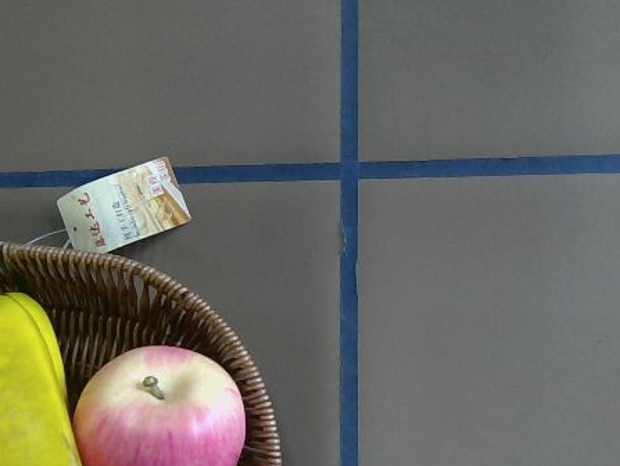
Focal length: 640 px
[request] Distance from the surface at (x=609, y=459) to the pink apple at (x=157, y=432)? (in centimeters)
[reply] 23.9 cm
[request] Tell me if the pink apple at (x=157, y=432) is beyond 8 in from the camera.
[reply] yep
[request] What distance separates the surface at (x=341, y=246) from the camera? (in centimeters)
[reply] 36.8 cm
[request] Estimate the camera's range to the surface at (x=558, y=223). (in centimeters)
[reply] 35.3 cm
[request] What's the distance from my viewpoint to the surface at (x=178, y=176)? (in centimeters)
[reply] 38.4 cm
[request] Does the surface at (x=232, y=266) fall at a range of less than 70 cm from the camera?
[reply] yep
